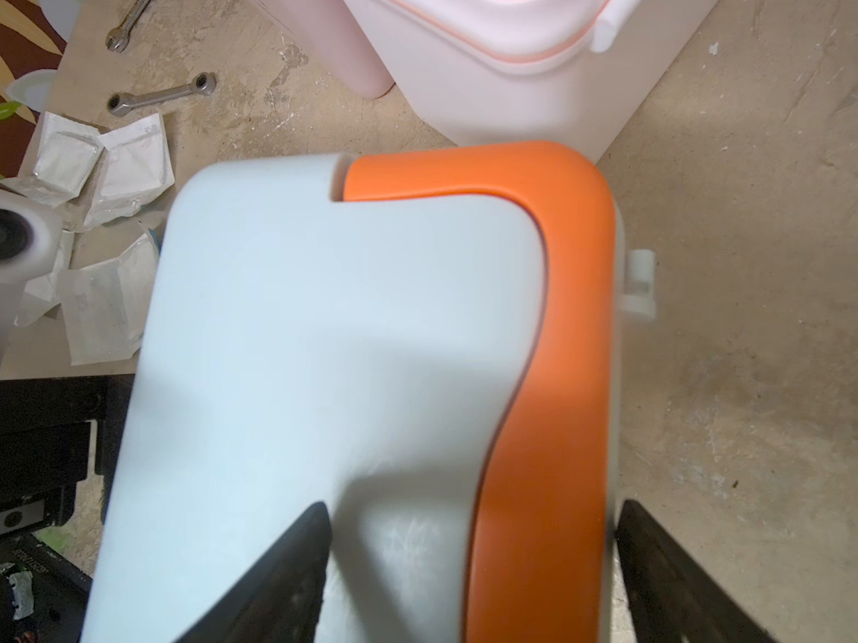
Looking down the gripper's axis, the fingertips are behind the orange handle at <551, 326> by 0.6 inches.
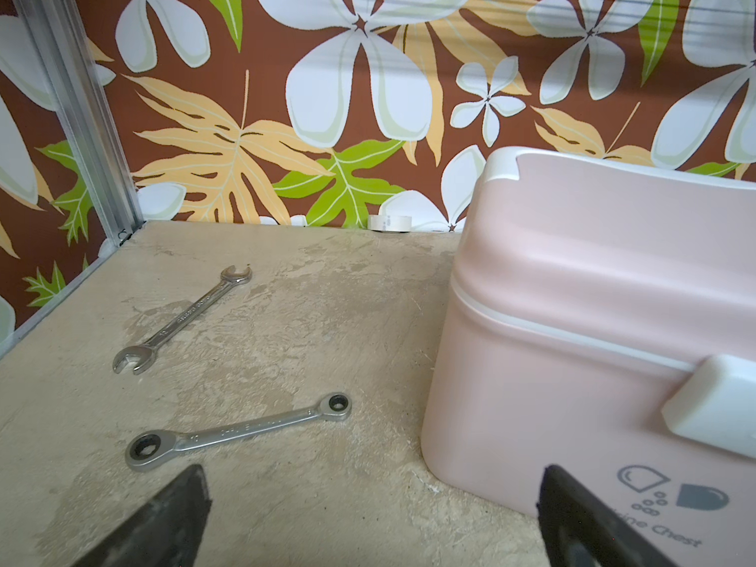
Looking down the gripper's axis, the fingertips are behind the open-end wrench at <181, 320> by 7.7 inches.
